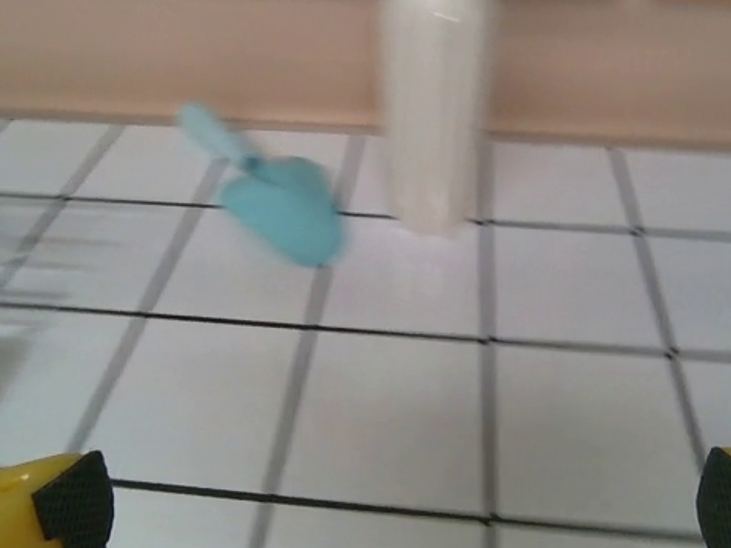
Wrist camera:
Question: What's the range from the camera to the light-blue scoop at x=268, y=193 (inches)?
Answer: About 15.5 inches from the camera.

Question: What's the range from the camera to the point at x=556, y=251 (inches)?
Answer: About 15.0 inches from the camera.

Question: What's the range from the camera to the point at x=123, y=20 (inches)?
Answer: About 19.1 inches from the camera.

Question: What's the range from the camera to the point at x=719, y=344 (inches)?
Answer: About 12.9 inches from the camera.

